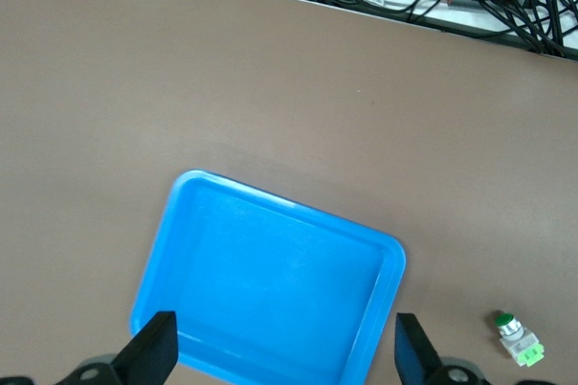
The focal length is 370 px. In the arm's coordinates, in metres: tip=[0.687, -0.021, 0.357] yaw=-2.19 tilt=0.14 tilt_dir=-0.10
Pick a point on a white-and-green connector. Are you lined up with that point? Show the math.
White-and-green connector: at (517, 341)
Going straight down, the gripper lands at: (320, 246)
Offset right in the picture ≈ 0.253 m
Offset up in the picture ≈ -0.123 m
Picture right, in the arm's axes = (cos(yaw), sin(yaw)) = (cos(-2.19), sin(-2.19)) = (-0.580, -0.814)
Picture up, in the arm's axes = (-sin(yaw), cos(yaw)) = (0.814, -0.580)
Move = offset right × picture right + offset up × picture up = 0.253 × (-0.580, -0.814) + (-0.123) × (0.814, -0.580) = (-0.247, -0.135) m
Target = tip + move = (0.687, -0.021) + (-0.247, -0.135) = (0.440, -0.156) m
Distance to move = √((-0.247)² + (-0.135)²) = 0.281 m
Lined up (within 0.02 m)? 0.281 ≥ 0.02, so no
